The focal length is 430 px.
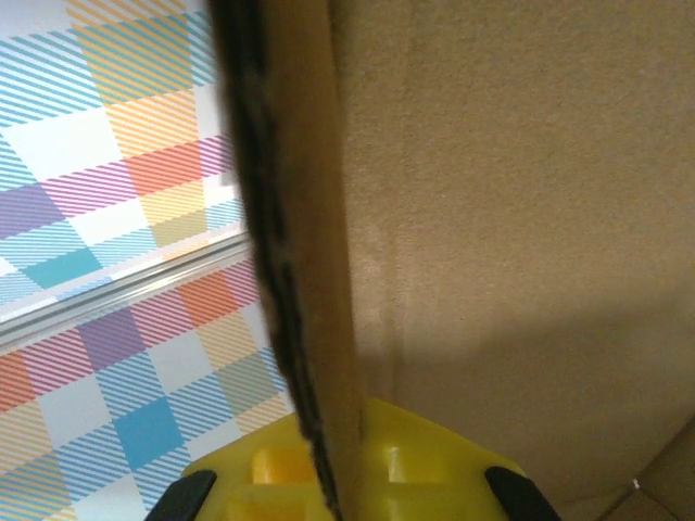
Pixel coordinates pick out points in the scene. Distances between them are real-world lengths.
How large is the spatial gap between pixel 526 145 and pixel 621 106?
0.085 ft

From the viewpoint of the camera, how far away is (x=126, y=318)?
75.5cm

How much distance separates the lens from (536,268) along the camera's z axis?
0.127m

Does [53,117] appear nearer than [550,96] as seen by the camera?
No

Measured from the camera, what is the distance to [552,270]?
13.0 cm

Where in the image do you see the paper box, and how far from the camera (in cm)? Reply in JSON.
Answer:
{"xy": [510, 218], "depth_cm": 11.2}

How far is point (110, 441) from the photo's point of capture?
2.240 ft

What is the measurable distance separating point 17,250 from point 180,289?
291 mm

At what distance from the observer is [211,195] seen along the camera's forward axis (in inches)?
25.46

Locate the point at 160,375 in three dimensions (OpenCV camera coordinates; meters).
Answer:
(-0.316, 0.196, 0.736)

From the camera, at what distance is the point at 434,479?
0.069 metres

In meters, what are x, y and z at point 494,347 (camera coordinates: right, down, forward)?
(0.052, 0.029, 0.145)

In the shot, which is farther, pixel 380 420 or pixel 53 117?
pixel 53 117

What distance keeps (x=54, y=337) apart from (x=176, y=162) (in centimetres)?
41.8

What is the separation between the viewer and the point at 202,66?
1.372ft

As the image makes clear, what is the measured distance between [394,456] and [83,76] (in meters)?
0.422

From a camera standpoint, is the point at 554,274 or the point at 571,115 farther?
the point at 554,274

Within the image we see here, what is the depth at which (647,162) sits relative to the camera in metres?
0.114
